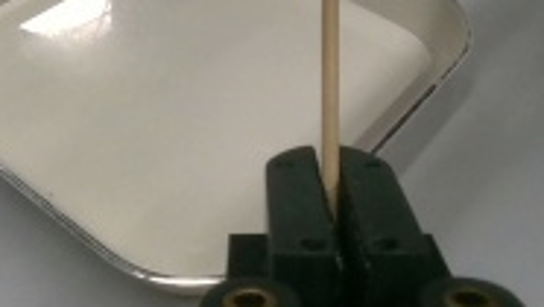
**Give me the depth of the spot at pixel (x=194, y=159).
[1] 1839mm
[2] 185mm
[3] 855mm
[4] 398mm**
2

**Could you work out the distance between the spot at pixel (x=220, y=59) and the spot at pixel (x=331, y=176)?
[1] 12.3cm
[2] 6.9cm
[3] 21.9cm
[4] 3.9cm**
1

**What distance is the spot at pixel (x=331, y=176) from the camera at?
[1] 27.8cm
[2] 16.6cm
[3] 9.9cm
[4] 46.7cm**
3

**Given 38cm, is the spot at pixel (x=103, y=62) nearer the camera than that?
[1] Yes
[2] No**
1

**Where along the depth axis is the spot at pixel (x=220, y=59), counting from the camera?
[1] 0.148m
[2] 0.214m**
2

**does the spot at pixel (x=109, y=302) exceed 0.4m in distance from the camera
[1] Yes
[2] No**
2

